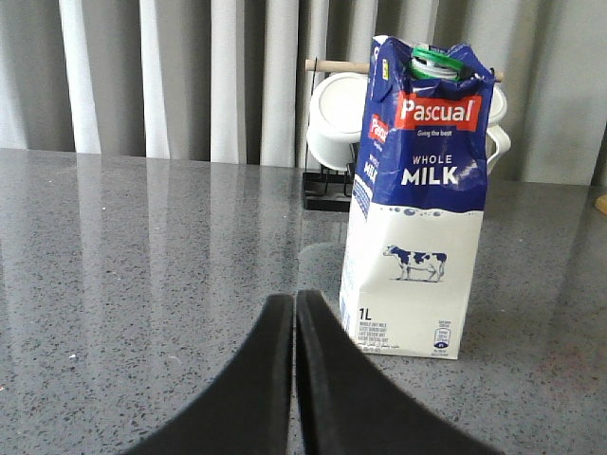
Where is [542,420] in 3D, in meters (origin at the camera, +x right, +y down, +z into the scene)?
(0.137, 0.123, 0.270)

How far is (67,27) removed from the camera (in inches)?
27.57

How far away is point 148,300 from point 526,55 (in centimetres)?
68.3

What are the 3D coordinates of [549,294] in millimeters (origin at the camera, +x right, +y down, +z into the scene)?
(218, 78, 416)

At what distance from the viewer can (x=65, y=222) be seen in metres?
0.491

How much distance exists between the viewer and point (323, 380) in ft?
0.244

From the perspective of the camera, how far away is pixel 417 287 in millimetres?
294

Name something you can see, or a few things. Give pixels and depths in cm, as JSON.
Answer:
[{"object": "milk", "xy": [418, 199], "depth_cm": 26.7}]

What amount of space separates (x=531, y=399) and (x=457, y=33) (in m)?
0.601

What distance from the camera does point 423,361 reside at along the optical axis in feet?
1.024

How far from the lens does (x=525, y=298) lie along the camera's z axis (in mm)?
405

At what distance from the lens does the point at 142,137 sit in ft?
2.619

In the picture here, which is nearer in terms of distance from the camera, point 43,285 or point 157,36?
point 43,285

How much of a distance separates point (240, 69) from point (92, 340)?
0.513 m

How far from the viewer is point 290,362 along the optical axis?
3.49 inches

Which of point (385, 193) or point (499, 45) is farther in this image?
point (499, 45)

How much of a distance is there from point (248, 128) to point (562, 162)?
523 millimetres

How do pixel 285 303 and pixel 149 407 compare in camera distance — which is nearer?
pixel 285 303
